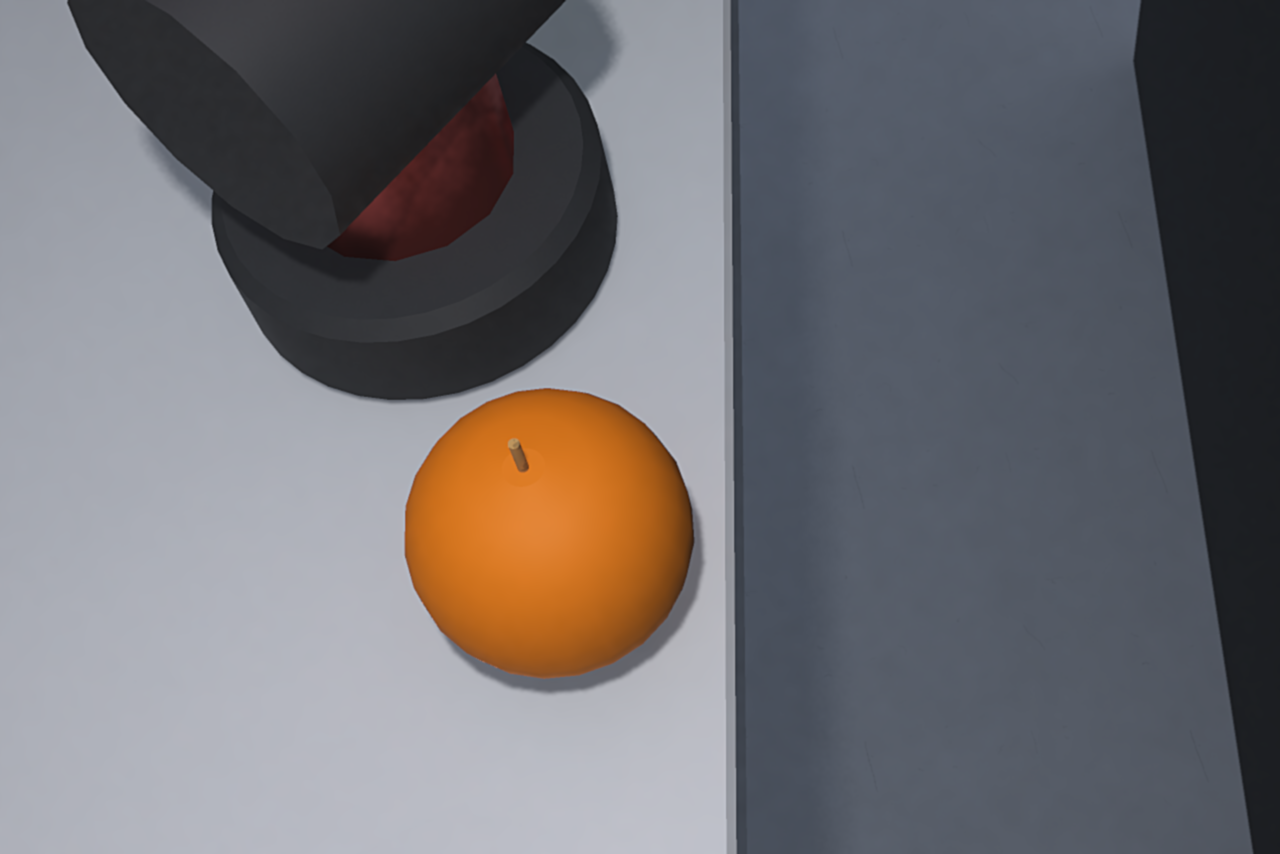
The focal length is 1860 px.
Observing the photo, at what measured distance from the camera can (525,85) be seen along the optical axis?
0.479 m

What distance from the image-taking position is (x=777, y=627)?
4.615ft

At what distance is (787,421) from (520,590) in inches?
44.07

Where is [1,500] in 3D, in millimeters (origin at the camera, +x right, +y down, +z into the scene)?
(-165, 19, 479)

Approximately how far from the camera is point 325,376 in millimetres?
473

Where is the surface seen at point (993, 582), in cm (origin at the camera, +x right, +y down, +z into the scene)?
(26.7, 11.7, 140.0)

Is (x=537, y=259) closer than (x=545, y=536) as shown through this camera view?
No

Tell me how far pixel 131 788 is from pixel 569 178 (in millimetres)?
180

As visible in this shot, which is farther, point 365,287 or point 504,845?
point 365,287

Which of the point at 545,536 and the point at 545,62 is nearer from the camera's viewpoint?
the point at 545,536

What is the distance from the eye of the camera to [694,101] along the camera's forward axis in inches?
20.24

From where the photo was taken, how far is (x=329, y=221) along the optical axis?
40.3 centimetres

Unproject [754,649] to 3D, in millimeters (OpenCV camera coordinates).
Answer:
(86, 168, 1400)

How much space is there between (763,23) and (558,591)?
1396 millimetres

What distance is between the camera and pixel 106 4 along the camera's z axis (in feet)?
1.277

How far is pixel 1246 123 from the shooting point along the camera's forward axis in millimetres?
1155

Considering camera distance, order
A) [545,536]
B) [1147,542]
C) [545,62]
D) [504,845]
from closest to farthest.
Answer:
[545,536] < [504,845] < [545,62] < [1147,542]

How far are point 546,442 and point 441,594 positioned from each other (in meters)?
0.040

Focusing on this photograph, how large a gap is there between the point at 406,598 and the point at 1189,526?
3.487ft

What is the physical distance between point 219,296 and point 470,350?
8.7 cm

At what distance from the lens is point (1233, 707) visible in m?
1.314

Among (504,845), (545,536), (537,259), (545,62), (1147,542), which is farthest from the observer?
(1147,542)

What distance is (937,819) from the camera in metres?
1.314
